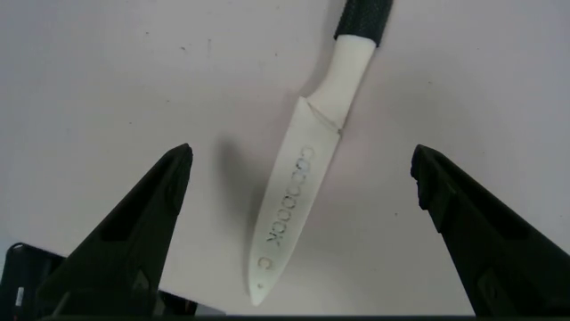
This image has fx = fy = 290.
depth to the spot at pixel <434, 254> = 156 millimetres.
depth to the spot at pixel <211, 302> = 152 millimetres.
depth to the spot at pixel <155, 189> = 92 millimetres.
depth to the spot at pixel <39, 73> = 127 millimetres.
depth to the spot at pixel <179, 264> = 147 millimetres.
